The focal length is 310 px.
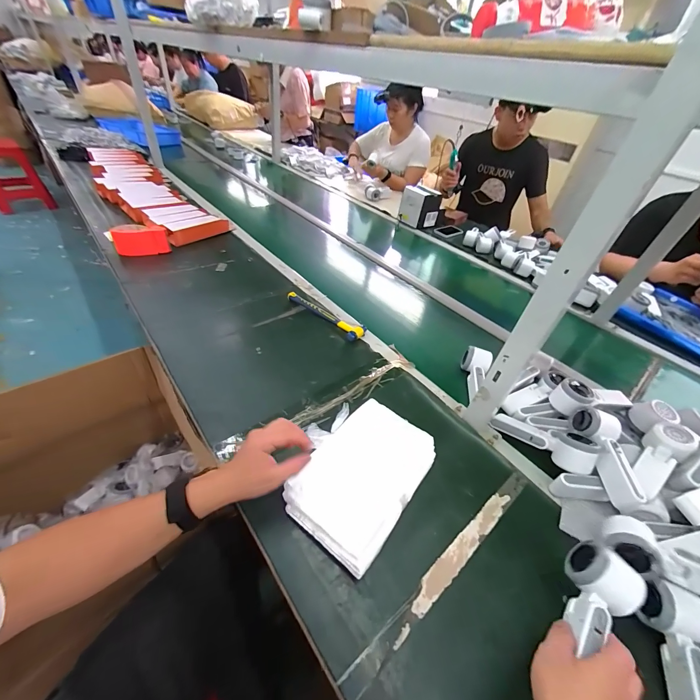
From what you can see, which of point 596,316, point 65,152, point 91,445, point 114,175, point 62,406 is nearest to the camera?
point 62,406

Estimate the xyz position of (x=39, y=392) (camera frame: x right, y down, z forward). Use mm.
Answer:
(-710, 96, 708)

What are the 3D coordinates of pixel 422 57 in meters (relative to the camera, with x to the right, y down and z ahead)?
(0.107, -0.431, 0.457)

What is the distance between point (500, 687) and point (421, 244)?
55.19 inches

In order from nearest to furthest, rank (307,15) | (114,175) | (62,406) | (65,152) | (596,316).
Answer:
(307,15) → (62,406) → (596,316) → (114,175) → (65,152)

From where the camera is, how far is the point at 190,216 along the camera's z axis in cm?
107.2

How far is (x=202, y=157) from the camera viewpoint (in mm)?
2021

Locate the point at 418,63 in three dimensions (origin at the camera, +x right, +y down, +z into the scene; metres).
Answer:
(0.104, -0.435, 0.471)

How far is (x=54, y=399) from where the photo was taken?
73.8cm

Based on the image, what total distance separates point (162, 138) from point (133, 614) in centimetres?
245.6

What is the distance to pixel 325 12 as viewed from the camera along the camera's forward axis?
2.060 ft

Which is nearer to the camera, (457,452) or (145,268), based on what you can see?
(457,452)

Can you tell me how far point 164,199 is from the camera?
1.184 m

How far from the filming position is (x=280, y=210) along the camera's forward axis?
152.8 centimetres

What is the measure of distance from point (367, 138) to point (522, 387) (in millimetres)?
1888

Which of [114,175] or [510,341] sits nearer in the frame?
[510,341]

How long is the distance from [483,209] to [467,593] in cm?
173.3

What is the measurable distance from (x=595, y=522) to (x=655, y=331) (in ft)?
2.507

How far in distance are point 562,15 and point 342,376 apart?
2.096 feet

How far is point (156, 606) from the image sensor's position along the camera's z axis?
20.47 inches

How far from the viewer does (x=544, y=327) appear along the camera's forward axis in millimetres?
434

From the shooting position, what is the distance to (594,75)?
33.5 centimetres

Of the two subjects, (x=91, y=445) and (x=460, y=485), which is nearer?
(x=460, y=485)
